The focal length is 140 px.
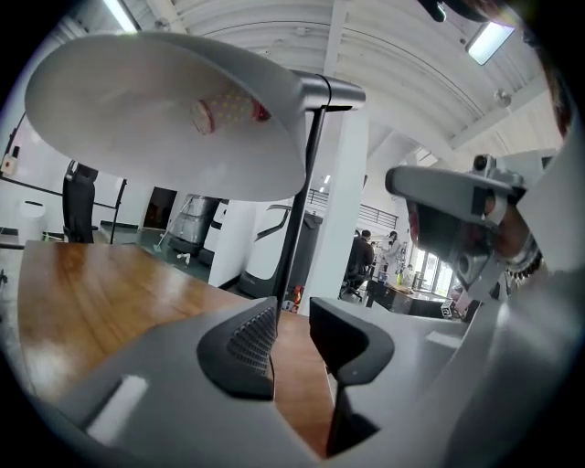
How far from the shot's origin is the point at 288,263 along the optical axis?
114mm

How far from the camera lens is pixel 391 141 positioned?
4.055m

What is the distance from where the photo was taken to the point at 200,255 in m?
1.807

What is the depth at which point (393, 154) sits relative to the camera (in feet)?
15.300

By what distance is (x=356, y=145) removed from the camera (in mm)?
1000

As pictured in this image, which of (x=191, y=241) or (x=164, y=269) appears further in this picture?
(x=191, y=241)

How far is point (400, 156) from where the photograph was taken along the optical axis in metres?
4.584

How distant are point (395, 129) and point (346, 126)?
924mm

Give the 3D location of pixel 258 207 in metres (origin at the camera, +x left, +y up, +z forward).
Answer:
(0.450, 0.327, 1.786)

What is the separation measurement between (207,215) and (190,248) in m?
0.644

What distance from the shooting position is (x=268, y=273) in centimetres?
135.0

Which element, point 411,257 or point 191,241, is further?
point 411,257

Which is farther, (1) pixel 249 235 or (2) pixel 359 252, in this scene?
(2) pixel 359 252

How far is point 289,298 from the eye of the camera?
1306 millimetres

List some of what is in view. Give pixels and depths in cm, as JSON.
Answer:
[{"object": "lamp stem", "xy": [299, 220], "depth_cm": 11.8}]

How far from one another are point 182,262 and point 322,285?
6.374 feet

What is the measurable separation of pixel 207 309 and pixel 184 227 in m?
2.369

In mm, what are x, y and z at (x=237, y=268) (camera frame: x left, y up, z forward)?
(657, -441, 1560)
